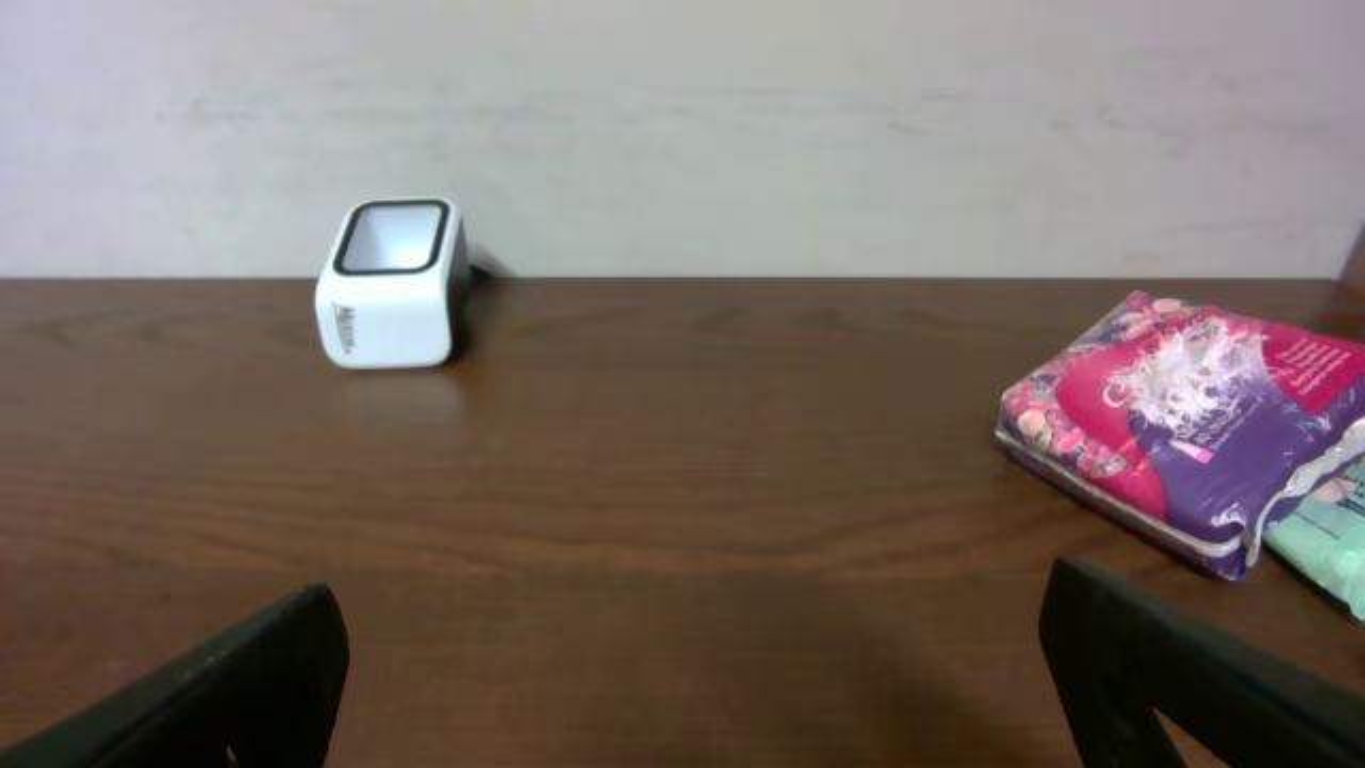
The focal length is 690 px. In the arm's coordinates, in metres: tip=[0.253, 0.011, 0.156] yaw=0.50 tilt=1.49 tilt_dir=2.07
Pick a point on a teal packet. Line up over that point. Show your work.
Teal packet: pixel (1314, 536)
Spot straight below the gripper: below the picture
Offset right in the picture ≈ 0.280 m
Offset up in the picture ≈ 0.170 m
Picture right, in the arm's axes = (cos(yaw), sin(yaw)) = (cos(0.50), sin(0.50)) = (0.878, 0.479)
Picture up, in the arm's axes = (-sin(yaw), cos(yaw)) = (-0.479, 0.878)
Move = offset right × picture right + offset up × picture up = 0.280 × (0.878, 0.479) + 0.170 × (-0.479, 0.878) = (0.164, 0.283) m
New position = tip + move = (0.253, 0.011) + (0.164, 0.283) = (0.417, 0.294) m
Distance to move = √(0.164² + 0.283²) = 0.327 m
Lined up before moving (within 0.02 m)? 0.327 ≥ 0.02, so no
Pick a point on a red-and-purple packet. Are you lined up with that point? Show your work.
Red-and-purple packet: pixel (1186, 419)
Spot straight below the gripper: below the picture
Offset right in the picture ≈ 0.227 m
Offset up in the picture ≈ 0.199 m
Picture right, in the arm's axes = (cos(yaw), sin(yaw)) = (cos(0.50), sin(0.50)) = (0.878, 0.479)
Picture up, in the arm's axes = (-sin(yaw), cos(yaw)) = (-0.479, 0.878)
Move = offset right × picture right + offset up × picture up = 0.227 × (0.878, 0.479) + 0.199 × (-0.479, 0.878) = (0.104, 0.283) m
New position = tip + move = (0.253, 0.011) + (0.104, 0.283) = (0.357, 0.294) m
Distance to move = √(0.104² + 0.283²) = 0.302 m
Lined up (within 0.02 m)? 0.302 ≥ 0.02, so no
